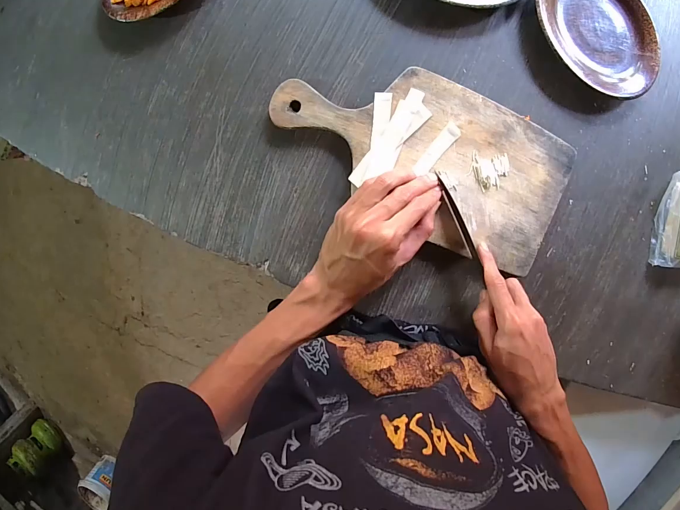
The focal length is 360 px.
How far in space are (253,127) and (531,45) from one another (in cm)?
32.3

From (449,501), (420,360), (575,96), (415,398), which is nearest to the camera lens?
(449,501)

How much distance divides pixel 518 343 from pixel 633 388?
1.168ft

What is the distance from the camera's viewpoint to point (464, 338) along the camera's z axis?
1.289 feet

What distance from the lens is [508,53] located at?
321mm

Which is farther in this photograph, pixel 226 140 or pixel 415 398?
pixel 226 140

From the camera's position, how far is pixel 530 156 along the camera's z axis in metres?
0.33

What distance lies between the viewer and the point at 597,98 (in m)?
0.33

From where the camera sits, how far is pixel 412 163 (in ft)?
1.12

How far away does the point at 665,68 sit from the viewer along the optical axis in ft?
0.98

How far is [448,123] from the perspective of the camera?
1.082 feet

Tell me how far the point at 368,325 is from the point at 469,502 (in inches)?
8.72

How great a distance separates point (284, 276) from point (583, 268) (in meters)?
0.36

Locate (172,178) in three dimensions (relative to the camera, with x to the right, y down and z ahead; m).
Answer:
(-0.191, -0.084, 0.371)

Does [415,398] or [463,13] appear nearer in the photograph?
[415,398]

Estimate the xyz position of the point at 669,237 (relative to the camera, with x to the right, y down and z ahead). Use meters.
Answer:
(0.443, -0.023, 0.337)

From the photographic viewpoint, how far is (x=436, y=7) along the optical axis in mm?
313

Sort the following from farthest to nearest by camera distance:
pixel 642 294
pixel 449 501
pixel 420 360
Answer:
pixel 642 294, pixel 420 360, pixel 449 501

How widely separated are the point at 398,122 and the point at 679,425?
3.564 feet

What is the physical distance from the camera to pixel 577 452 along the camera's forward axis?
294 mm

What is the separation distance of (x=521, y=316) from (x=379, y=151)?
0.21m

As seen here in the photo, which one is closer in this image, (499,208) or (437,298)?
(499,208)

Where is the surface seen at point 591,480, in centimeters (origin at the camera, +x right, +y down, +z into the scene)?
(28.3, 27.5, 28.6)
